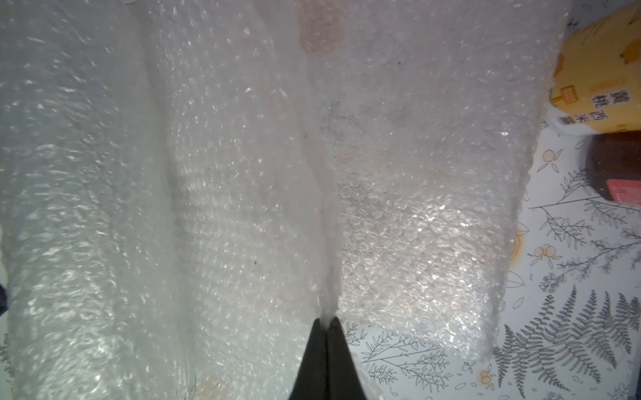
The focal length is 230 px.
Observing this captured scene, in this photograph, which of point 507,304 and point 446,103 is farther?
point 507,304

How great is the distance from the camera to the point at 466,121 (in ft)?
0.573

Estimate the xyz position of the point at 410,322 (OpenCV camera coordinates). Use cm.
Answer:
(8.0, 10.2, 20.2)

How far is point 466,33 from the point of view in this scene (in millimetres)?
164

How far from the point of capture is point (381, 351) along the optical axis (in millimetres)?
206

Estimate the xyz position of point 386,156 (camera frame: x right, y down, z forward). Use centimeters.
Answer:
(5.2, -3.2, 17.8)

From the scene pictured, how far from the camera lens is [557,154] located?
0.182 meters

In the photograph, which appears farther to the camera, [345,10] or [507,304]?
[507,304]

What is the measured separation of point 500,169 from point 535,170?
0.030 metres

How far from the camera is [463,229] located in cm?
18.9

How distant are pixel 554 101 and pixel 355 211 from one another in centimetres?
16.4

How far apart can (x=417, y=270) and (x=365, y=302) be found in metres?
0.052

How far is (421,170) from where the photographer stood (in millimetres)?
180

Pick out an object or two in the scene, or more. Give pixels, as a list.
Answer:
- yellow cup [602,72]
- dark jar [616,164]

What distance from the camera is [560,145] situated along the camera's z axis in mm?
182

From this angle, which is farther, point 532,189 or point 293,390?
point 532,189

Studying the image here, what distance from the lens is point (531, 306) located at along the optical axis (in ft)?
0.663

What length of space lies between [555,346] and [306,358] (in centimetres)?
27.3
